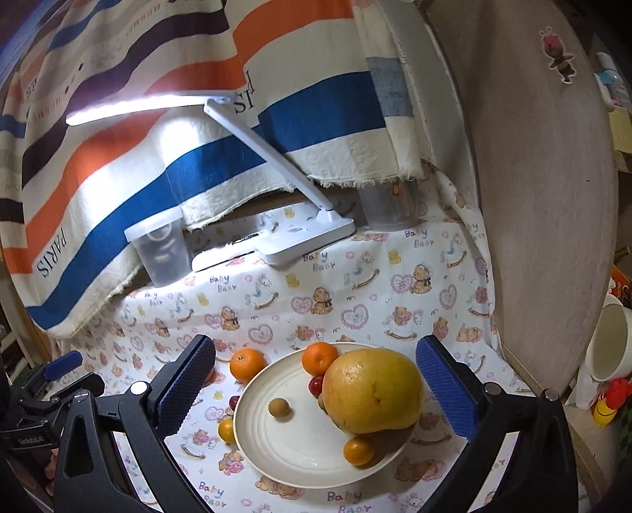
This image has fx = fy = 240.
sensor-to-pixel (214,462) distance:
17.8 cm
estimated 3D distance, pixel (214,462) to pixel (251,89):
44.1 cm
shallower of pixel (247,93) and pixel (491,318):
pixel (491,318)
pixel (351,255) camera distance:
29.4 cm
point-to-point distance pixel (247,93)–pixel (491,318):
47.6 cm
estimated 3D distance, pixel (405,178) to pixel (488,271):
15.8 cm
